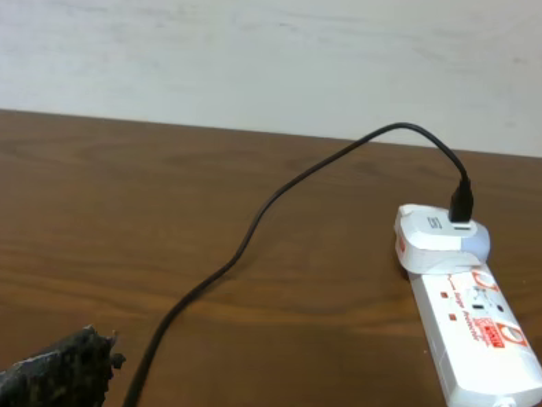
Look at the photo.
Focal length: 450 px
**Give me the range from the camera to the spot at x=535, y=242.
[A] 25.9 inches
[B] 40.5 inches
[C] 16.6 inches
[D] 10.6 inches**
[C] 16.6 inches

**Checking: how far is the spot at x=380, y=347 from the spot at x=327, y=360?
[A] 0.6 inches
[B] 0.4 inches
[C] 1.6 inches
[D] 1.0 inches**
[C] 1.6 inches

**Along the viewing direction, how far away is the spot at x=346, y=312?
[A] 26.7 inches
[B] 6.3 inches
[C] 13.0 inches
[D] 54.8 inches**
[C] 13.0 inches

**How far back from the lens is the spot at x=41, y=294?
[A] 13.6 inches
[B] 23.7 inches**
[A] 13.6 inches

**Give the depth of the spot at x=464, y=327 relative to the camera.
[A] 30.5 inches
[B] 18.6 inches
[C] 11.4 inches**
[C] 11.4 inches

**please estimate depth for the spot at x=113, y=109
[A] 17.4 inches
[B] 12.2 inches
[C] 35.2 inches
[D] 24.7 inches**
[D] 24.7 inches

